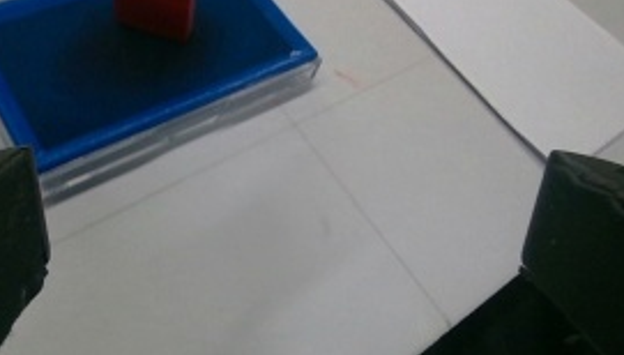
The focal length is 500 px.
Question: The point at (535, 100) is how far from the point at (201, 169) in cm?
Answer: 17.8

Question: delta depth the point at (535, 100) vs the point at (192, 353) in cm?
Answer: 11.0

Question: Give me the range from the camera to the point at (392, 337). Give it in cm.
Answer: 19.0

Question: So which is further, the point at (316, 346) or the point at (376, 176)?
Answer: point at (376, 176)

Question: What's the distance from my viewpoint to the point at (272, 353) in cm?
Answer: 17.3

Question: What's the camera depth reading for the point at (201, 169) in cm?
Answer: 20.3

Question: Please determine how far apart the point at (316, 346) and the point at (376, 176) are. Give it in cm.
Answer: 8.1

